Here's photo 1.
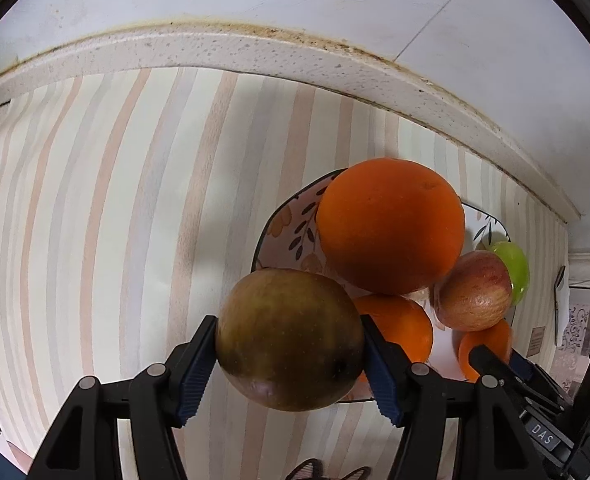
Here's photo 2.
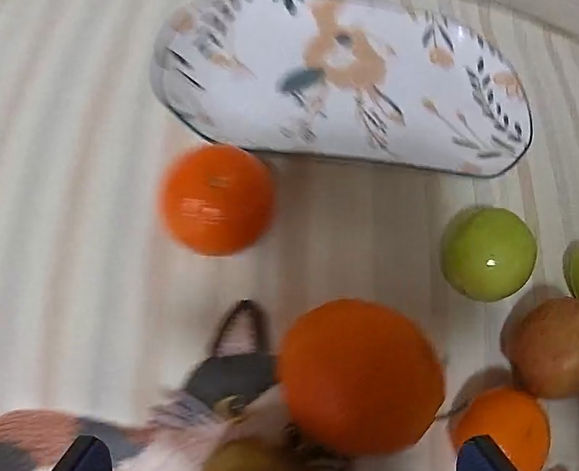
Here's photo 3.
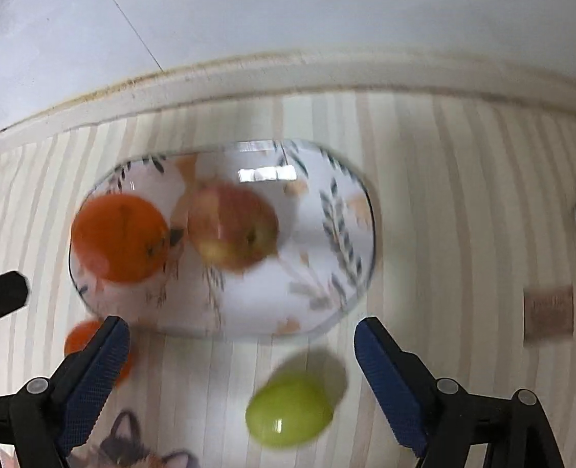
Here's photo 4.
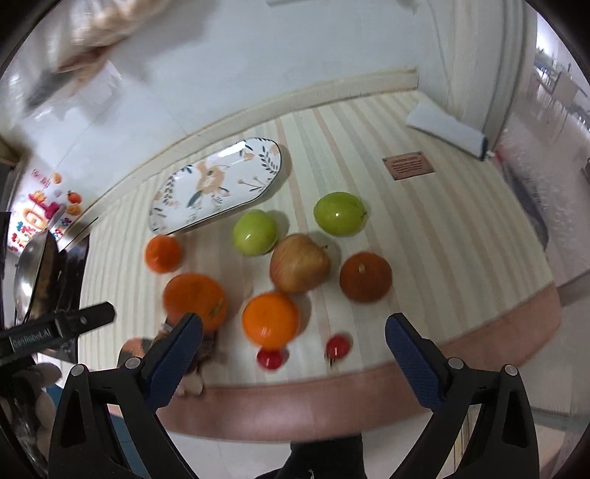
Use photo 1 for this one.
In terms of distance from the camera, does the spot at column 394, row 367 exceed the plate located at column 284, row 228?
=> no
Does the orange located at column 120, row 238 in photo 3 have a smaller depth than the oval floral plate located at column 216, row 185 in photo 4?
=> yes
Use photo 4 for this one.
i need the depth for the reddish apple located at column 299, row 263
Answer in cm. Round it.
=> ~23 cm
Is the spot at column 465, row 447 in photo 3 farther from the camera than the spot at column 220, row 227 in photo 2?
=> no
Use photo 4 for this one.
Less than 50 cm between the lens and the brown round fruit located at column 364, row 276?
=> yes
